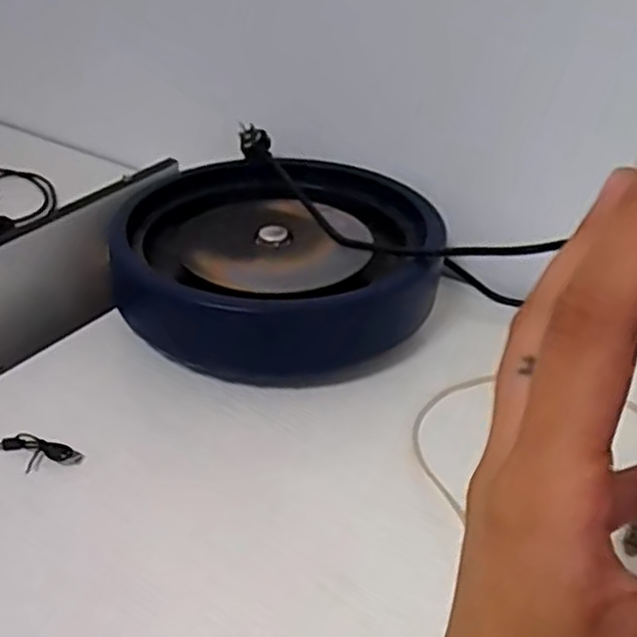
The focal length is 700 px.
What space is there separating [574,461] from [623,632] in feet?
0.114

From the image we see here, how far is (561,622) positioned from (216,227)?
1.966 feet

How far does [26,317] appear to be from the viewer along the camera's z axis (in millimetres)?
660

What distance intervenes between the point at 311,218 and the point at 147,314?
19.1cm

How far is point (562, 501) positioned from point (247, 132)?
700mm

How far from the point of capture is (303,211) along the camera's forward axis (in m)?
0.724

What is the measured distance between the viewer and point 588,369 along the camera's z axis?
14.9cm

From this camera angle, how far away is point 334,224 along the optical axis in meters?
0.719

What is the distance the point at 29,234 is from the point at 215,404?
236 millimetres

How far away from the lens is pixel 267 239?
67.6cm

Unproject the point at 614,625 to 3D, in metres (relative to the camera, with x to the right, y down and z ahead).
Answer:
(0.058, 0.062, 0.143)

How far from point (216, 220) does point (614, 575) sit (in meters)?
0.613

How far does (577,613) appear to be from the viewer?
5.61 inches

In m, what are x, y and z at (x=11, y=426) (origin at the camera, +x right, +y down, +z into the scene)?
(-0.248, 0.085, 0.529)

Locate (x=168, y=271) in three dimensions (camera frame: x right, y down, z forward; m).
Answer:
(-0.148, -0.044, 0.687)

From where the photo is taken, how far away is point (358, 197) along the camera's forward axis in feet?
2.563

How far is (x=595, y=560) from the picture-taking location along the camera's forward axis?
14.7 cm

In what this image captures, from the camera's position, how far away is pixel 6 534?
50.0 centimetres
